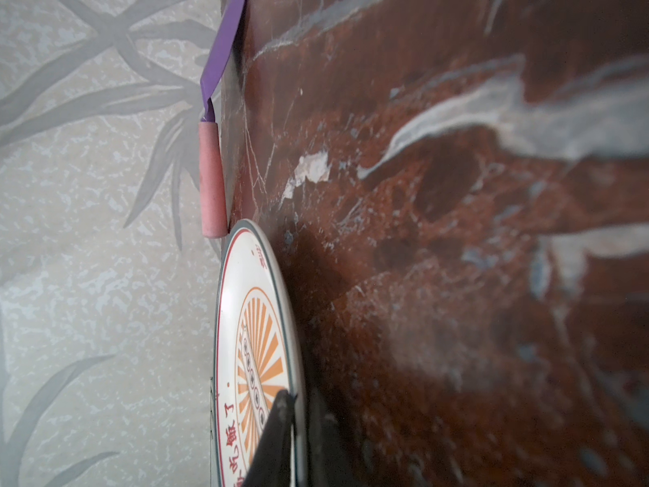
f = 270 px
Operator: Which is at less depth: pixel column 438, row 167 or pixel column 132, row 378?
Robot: pixel column 438, row 167
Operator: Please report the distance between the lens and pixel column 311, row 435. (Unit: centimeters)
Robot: around 7.3 cm
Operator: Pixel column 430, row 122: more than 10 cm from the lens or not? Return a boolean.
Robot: false
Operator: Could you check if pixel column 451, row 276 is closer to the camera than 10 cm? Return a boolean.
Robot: true
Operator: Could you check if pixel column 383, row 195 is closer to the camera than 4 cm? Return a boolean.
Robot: false
